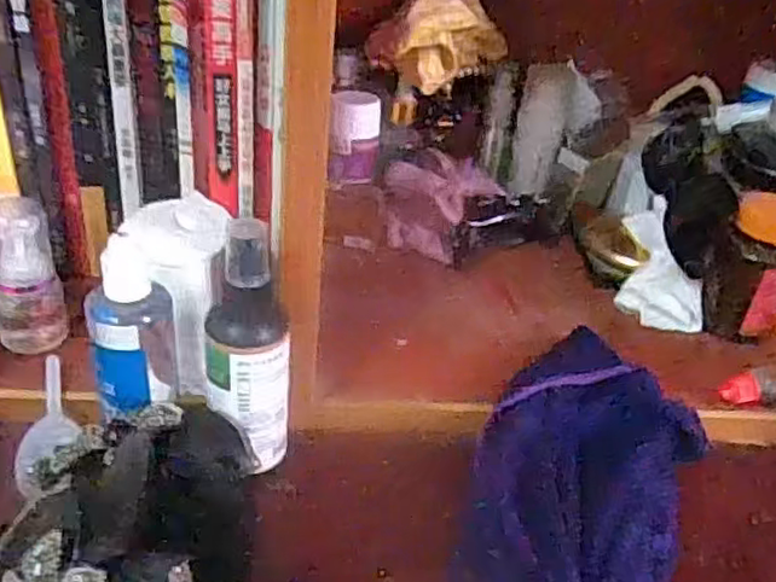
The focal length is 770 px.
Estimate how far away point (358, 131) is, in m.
0.52
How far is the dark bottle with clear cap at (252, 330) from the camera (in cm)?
35.4
